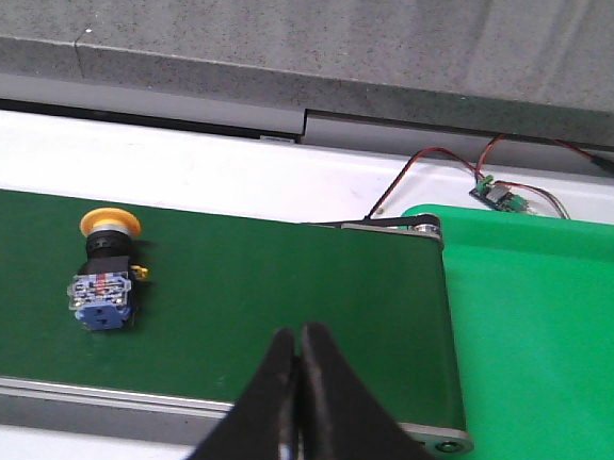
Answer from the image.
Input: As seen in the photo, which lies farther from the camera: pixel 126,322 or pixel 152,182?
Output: pixel 152,182
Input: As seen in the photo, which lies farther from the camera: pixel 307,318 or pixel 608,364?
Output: pixel 608,364
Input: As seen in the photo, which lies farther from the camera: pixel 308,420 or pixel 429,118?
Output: pixel 429,118
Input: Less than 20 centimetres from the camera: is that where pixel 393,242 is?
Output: no
